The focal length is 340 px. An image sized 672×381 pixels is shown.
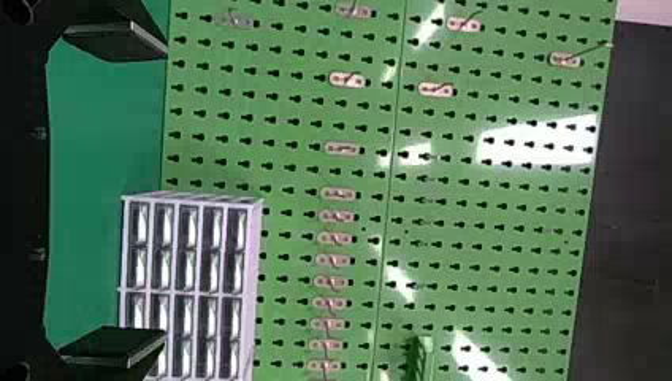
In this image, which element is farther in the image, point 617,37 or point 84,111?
point 617,37

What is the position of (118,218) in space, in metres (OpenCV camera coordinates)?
(-0.367, 0.043, 0.575)

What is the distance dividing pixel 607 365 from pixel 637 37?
867mm

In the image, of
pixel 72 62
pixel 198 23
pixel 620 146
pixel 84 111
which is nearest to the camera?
pixel 72 62

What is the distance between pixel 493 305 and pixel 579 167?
1.264 feet

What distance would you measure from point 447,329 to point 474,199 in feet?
1.048

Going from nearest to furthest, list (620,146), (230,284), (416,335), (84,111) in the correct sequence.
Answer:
(84,111), (230,284), (416,335), (620,146)

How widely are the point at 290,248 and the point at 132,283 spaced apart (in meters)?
0.308

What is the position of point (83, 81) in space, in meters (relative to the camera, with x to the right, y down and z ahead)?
(-0.345, -0.152, 0.464)

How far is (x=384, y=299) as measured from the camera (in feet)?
2.586

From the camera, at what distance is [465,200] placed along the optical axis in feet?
2.623

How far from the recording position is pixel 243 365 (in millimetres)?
643

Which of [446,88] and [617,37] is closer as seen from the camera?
[446,88]

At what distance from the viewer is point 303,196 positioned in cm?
75.6

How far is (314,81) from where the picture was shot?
0.740 meters

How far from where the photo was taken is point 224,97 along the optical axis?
727 millimetres

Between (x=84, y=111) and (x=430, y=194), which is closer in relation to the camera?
(x=84, y=111)

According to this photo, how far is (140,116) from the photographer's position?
24.39 inches

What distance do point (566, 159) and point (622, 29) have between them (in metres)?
0.372

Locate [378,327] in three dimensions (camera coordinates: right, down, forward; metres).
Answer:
(0.100, 0.313, 0.792)

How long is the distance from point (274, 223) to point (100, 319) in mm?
351

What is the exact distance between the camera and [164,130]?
0.720 meters

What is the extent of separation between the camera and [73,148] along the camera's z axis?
0.455m
